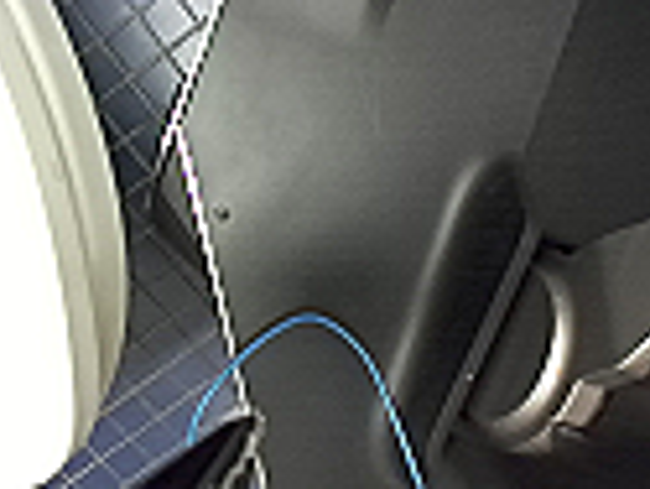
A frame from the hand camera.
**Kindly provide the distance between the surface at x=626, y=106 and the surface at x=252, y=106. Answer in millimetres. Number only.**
302

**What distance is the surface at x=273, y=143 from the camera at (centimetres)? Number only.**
30.0

